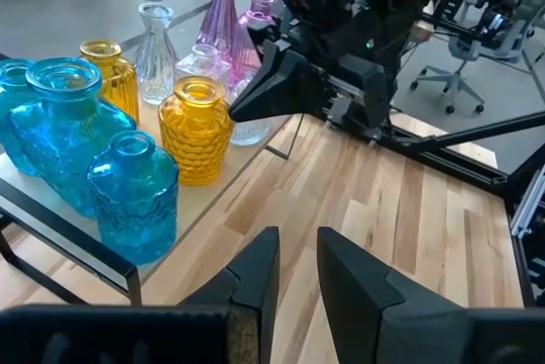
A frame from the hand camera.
### Which one is closer to the fingertips here, the ribbed pink vase at 220,20 or the big teal vase at 67,124? Use a full sentence.
Of the ribbed pink vase at 220,20 and the big teal vase at 67,124, the one closer to the gripper's fingertips is the big teal vase.

### the yellow vase at 99,50 relative to the jaws, all three axes please
I need it in mm. No need to be exact. Use a full sentence.
Relative to the jaws and in their own frame, the yellow vase at 99,50 is 176 mm to the left, 70 mm up and 236 mm forward.

### How distant is the amber vase at 197,125 from the gripper fingertips, in mm? No need to be exact. Use a full sentence.
The distance separating the amber vase at 197,125 from the fingertips is 222 mm.

